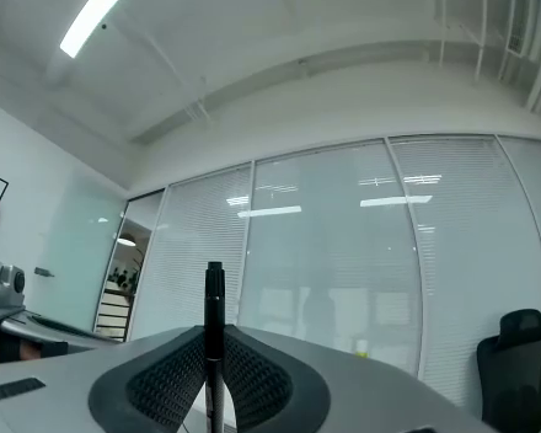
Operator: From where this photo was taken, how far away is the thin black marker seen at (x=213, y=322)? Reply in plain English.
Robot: The range from the camera to the thin black marker seen at (x=213, y=322) is 0.3ft.
